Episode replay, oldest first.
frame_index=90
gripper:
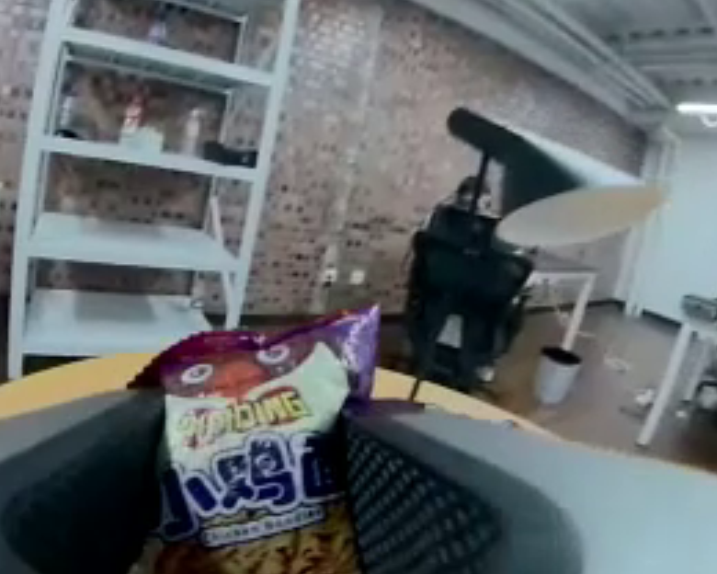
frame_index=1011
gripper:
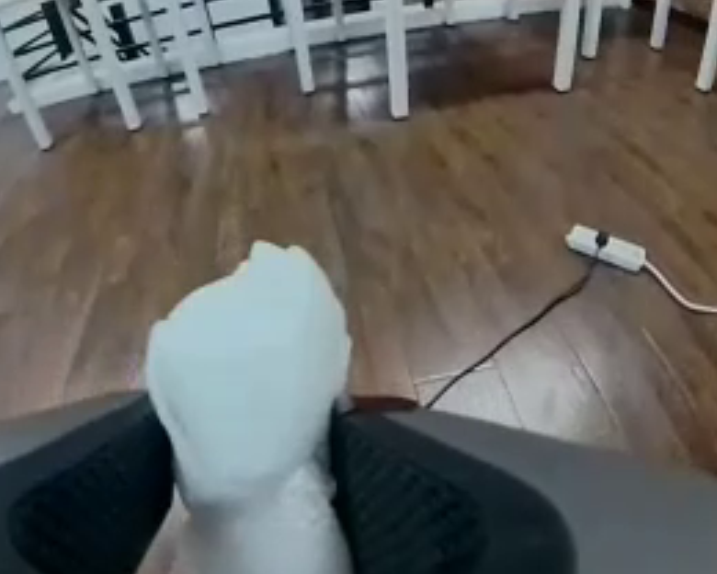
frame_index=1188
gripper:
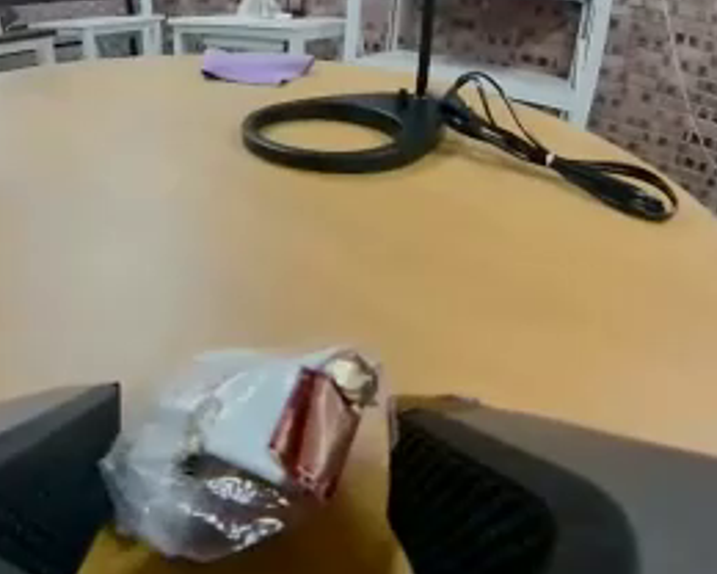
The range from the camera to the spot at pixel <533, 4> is 6 feet.
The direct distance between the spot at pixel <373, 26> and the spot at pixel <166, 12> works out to 6 feet.
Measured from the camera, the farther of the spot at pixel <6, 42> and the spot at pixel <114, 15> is the spot at pixel <114, 15>.
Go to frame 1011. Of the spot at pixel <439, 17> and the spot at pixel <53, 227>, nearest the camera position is the spot at pixel <53, 227>.
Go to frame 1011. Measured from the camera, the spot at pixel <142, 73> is 7 feet away.
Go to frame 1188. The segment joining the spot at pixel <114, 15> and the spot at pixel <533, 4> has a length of 11 feet.
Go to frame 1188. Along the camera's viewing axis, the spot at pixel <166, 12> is 8 feet out.
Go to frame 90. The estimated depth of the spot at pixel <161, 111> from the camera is 6 feet.
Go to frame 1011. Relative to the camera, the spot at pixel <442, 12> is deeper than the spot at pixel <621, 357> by 5 feet.
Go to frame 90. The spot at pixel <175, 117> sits 6 feet from the camera.
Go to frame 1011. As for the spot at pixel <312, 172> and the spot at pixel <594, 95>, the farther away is the spot at pixel <594, 95>.
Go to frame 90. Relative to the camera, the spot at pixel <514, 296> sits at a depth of 6 feet.
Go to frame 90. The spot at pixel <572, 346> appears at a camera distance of 12 feet.
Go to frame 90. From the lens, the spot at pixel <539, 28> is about 10 feet away.
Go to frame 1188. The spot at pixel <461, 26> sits 6 feet from the camera.
